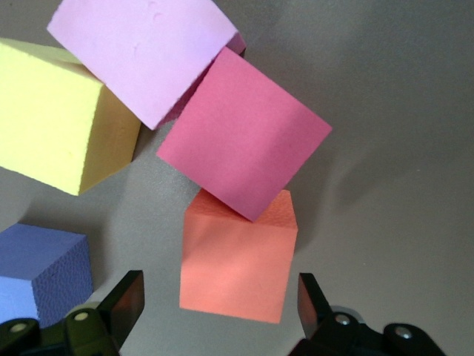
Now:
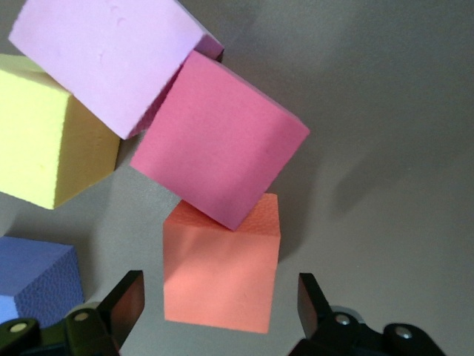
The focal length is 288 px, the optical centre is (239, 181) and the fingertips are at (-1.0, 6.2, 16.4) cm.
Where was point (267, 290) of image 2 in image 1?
[282, 280]
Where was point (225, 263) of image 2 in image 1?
[241, 254]
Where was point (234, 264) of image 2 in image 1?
[250, 255]
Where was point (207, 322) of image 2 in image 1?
[221, 311]
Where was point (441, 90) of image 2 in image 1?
[453, 96]
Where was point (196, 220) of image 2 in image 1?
[216, 211]
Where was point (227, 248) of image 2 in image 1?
[244, 239]
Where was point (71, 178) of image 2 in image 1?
[96, 166]
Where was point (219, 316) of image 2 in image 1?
[233, 305]
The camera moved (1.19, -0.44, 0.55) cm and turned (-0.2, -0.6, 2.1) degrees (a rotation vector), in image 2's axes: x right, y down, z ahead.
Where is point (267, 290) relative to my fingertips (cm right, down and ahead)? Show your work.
Same point in image 1: (282, 280)
Lens distortion: small
With the camera's turn undone = (282, 280) rotated by (0.2, 0.6, -2.1) degrees = (289, 277)
Parallax in x = 289 − 267 = 22 px
Pixels from centre = 289 − 239 = 50 px
Depth = (focal length × move right − pixels from centre × move ahead) ÷ parallax = (288 × 1.19 − 50 × 0.55) ÷ 22 = (342.72 − 27.5) ÷ 22 = 315.22 ÷ 22 = 14.3 cm
Right of the camera = (x − centre x) × depth ÷ focal length = (267 − 239) × 14.3 ÷ 288 = 1.4 cm
Down from the camera = (y − centre y) × depth ÷ focal length = (290 − 181) × 14.3 ÷ 288 = 5.4 cm
From the fingertips = (right, down, depth) − fingertips = (1.4, 5.4, 14.3) − (-1.0, 6.2, 16.4) = (2.4, -0.8, -2.1) cm
Between the fingers? maybe
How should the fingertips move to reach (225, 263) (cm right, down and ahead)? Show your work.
Same point in image 1: (241, 254)
Lens distortion: small
With the camera's turn undone = (241, 254) rotated by (0.2, 0.6, -2.1) degrees = (247, 253)
Parallax in x = 247 − 225 = 22 px
Pixels from centre = 247 − 239 = 8 px
Depth = (focal length × move right − pixels from centre × move ahead) ÷ parallax = (288 × 1.19 − 8 × 0.55) ÷ 22 = (342.72 − 4.4) ÷ 22 = 338.32 ÷ 22 = 15.4 cm
Right of the camera = (x − centre x) × depth ÷ focal length = (225 − 239) × 15.4 ÷ 288 = -0.7 cm
Down from the camera = (y − centre y) × depth ÷ focal length = (263 − 181) × 15.4 ÷ 288 = 4.4 cm
From the fingertips = (right, down, depth) − fingertips = (-0.7, 4.4, 15.4) − (-1.0, 6.2, 16.4) = (0.3, -1.8, -1.0) cm
Between the fingers? no
